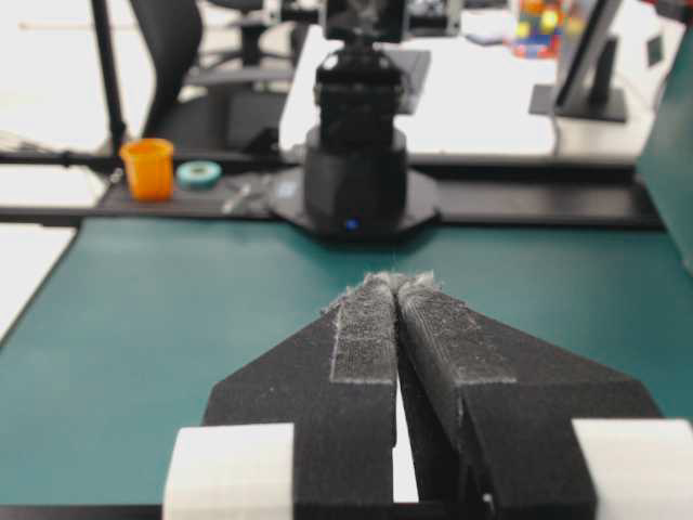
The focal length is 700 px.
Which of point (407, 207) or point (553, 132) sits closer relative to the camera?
point (407, 207)

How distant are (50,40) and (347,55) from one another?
3.37 meters

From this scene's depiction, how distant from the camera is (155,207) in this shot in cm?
81.9

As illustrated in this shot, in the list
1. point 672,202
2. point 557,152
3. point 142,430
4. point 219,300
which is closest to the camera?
point 142,430

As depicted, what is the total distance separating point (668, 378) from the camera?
597 millimetres

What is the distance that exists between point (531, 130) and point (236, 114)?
69.5 centimetres

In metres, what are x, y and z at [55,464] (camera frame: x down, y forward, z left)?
(0.134, 0.488, 0.199)

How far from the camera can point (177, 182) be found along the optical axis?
882mm

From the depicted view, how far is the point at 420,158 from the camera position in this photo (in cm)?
94.6

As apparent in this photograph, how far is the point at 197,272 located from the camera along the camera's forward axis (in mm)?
707

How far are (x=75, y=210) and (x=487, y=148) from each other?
1.895ft

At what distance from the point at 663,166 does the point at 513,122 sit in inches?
13.17

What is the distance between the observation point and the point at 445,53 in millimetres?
1482

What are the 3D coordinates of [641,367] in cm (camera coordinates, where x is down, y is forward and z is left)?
(8.4, 60.8, -25.9)

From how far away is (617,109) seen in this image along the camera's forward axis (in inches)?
47.20

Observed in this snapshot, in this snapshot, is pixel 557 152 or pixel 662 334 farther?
pixel 557 152

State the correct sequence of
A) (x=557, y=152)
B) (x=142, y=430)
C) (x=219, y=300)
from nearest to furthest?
(x=142, y=430) → (x=219, y=300) → (x=557, y=152)

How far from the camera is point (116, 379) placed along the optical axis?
1.853 feet

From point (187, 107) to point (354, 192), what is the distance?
91.5 cm

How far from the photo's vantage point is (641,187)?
92.0 cm

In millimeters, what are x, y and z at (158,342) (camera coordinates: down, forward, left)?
(63, 608, 159)

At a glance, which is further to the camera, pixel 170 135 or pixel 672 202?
pixel 170 135

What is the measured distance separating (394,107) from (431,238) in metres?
0.15
